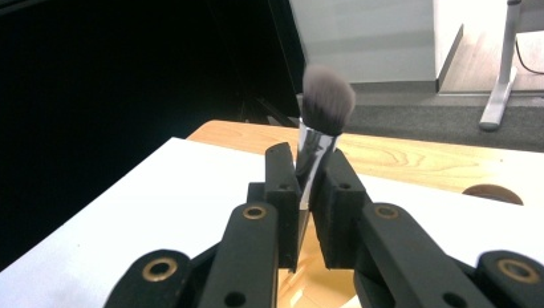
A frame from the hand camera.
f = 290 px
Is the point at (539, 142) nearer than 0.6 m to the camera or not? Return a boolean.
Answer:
False
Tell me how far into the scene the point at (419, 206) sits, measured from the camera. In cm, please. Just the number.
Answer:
27.8
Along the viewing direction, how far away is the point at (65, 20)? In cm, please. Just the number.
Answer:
96.7
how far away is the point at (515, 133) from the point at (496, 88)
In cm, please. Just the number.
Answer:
28.0
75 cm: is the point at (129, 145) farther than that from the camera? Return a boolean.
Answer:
True
